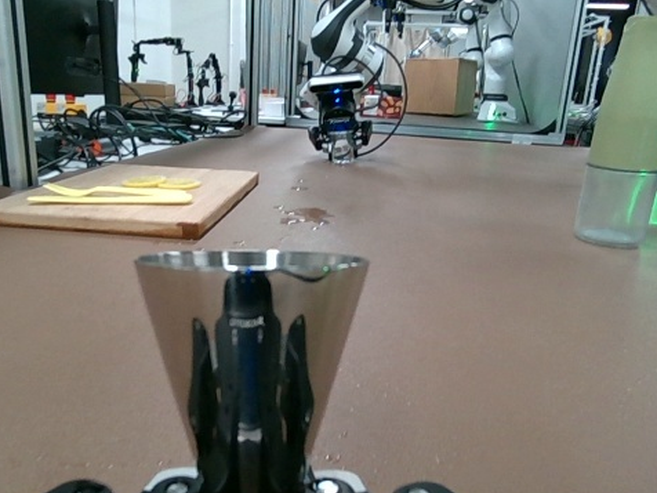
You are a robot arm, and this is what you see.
The camera sees the jigger at (251, 352) at a depth of 10.1 centimetres.
Pixel (483, 156) is at a depth of 134.0 centimetres.
Of pixel (87, 29) and pixel (508, 426), the camera is closer to pixel (508, 426).
Of the pair pixel (247, 409) and pixel (196, 160), the one farther out is pixel (196, 160).
In the depth comparison of pixel (69, 69) and pixel (291, 238), the closer one is pixel (291, 238).
A straight line from pixel (483, 156) to the jigger at (251, 352) would be 132.2 centimetres long.
distance from pixel (69, 69) to pixel (196, 160) is roughly 50.6 centimetres
